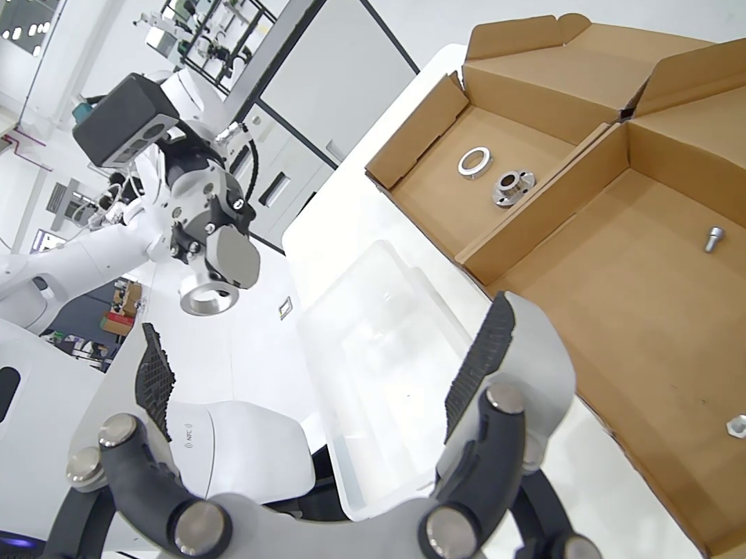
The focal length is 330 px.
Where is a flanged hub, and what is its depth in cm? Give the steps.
Pixel: (512, 187)
Edge pixels: (494, 202), (528, 171)
Apparent span = sqrt((528 - 494)^2 + (202 - 171)^2) = 46 px
Real span ≈ 5.8 cm
Depth = focal length * real span / apparent span = 330 * 5.8 / 46 = 41.6 cm
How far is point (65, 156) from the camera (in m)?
5.113
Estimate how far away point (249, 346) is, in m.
2.447
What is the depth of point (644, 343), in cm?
28.2
